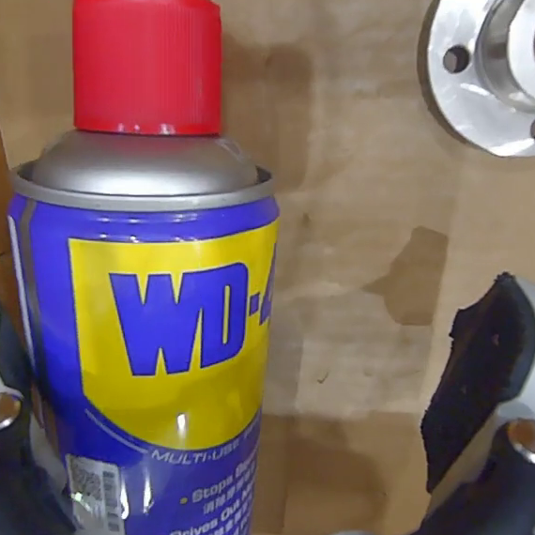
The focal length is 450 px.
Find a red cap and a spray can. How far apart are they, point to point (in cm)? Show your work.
Red cap: at (145, 49), depth ≈ 8.4 cm
Spray can: at (141, 224), depth ≈ 8.2 cm
Difference across the image ≈ 3.4 cm
Depth difference = 8.4 - 8.2 = 0.2 cm
Total distance = √(difference across the image² + depth difference²) = √(3.4² + 0.2²) = 3.4 cm
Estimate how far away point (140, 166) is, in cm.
8.2
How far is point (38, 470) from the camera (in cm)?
7.7
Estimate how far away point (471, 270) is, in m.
0.135
